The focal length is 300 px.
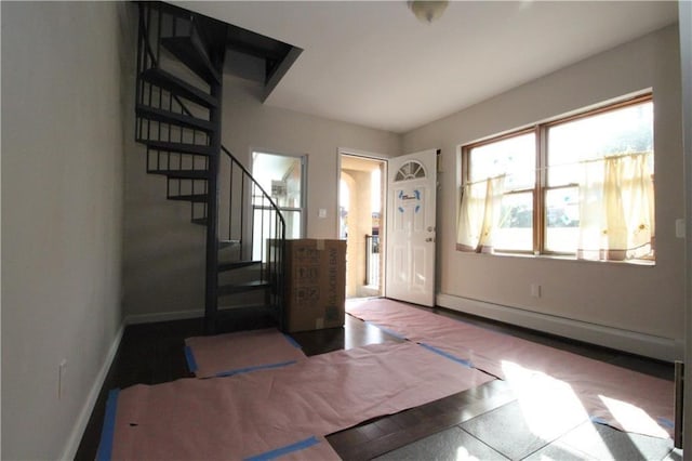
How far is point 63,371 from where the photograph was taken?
3.99 feet

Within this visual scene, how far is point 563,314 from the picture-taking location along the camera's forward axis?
2.98 metres

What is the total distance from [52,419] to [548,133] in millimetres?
4300

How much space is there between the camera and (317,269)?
3.19 metres

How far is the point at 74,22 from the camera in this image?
4.29 ft

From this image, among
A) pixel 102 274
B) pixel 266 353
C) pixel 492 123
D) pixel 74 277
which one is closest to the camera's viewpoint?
pixel 74 277

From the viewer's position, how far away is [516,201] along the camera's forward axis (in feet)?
11.4

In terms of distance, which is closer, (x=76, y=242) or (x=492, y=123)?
(x=76, y=242)

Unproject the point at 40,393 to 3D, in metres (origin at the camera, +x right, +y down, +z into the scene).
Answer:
(-1.02, 0.54, 1.00)

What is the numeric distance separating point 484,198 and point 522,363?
201 centimetres

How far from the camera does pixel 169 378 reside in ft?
6.67

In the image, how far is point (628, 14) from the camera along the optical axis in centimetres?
230

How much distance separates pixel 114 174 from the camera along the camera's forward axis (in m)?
2.38

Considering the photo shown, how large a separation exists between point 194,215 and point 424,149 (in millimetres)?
3364

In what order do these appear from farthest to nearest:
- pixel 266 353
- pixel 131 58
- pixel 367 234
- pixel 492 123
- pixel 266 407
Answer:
pixel 367 234 → pixel 492 123 → pixel 131 58 → pixel 266 353 → pixel 266 407

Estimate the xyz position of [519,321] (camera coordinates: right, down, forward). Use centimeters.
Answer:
(191, 101, 329)

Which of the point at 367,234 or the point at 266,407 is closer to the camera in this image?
the point at 266,407

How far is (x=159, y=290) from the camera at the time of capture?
3.29 meters

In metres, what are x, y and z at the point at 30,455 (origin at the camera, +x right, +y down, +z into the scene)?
(-0.97, 0.69, 0.92)

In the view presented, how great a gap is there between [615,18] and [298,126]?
3307 millimetres

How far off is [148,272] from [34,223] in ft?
8.60

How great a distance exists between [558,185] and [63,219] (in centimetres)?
388

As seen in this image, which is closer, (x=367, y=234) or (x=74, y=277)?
(x=74, y=277)
